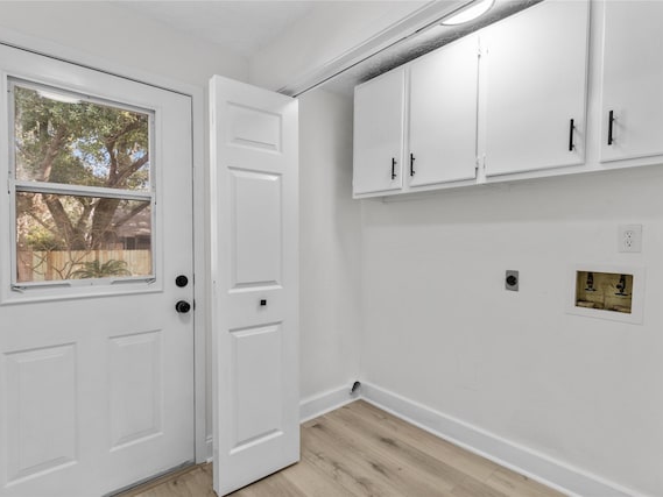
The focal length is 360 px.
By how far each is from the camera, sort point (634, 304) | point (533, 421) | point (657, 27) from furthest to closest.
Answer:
1. point (533, 421)
2. point (634, 304)
3. point (657, 27)

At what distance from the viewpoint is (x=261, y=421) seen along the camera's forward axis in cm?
191

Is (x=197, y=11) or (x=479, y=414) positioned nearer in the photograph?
(x=197, y=11)

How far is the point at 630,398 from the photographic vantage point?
1564 millimetres

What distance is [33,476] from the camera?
1616mm

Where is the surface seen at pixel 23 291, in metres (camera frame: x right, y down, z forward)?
(-1.31, 0.18, 1.58)

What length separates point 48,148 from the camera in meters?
1.63

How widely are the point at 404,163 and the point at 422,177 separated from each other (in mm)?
161

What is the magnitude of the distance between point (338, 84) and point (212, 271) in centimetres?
159

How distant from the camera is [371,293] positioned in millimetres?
2775

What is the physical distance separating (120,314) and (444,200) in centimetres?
192

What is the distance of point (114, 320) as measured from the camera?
1.79m

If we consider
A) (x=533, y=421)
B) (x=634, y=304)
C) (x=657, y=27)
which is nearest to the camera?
(x=657, y=27)

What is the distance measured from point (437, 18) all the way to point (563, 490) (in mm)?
2218

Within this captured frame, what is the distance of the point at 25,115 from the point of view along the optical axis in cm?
158

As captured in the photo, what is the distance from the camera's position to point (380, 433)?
232 centimetres

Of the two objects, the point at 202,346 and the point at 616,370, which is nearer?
the point at 616,370

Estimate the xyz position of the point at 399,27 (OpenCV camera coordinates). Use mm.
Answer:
(255, -828, 1340)

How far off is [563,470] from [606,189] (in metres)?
1.39

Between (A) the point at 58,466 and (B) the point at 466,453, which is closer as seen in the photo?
(A) the point at 58,466

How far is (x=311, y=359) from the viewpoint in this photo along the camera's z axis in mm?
2576

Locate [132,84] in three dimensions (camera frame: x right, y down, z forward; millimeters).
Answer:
(-978, -808, 1806)

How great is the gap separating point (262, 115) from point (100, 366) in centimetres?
147
